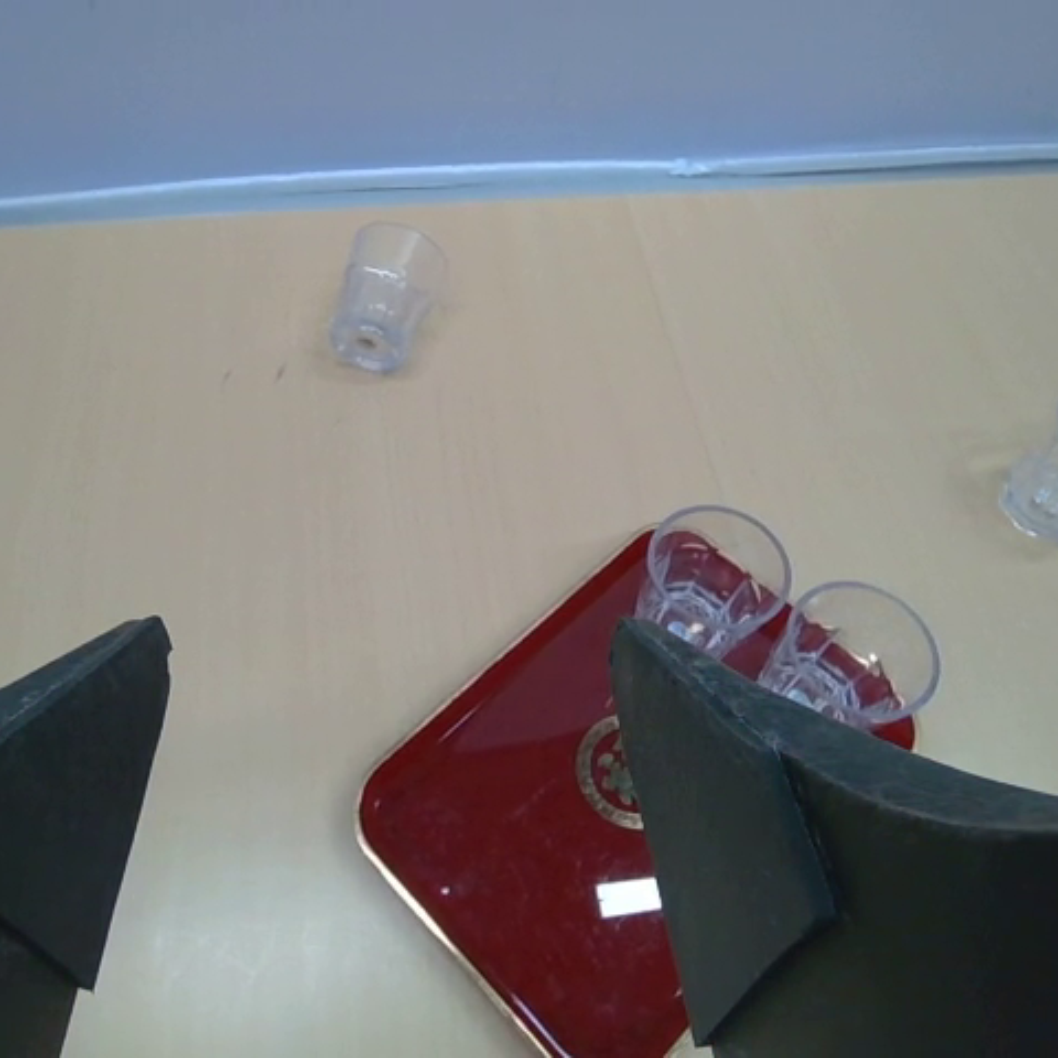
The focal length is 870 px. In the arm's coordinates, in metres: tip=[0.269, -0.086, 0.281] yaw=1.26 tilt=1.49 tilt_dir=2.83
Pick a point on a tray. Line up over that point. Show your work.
Tray: pixel (497, 816)
Spot straight below the gripper: (406, 931)
Gap right in the picture ≈ 0.041 m
Gap up in the picture ≈ 0.048 m
Picture right, in the arm's axes = (cos(yaw), sin(yaw)) = (cos(1.26), sin(1.26)) = (0.306, 0.952)
Picture up, in the arm's axes = (-sin(yaw), cos(yaw)) = (-0.952, 0.306)
Move = gap right · picture right + gap up · picture up = 0.041 · (0.306, 0.952) + 0.048 · (-0.952, 0.306) = (-0.033, 0.054) m
Goal = tip + move = (0.269, -0.086) + (-0.033, 0.054) = (0.236, -0.032) m
Distance to move = √((-0.033)² + 0.054²) = 0.063 m
Lined up to begin with (within 0.02 m)? 0.063 ≥ 0.02, so no
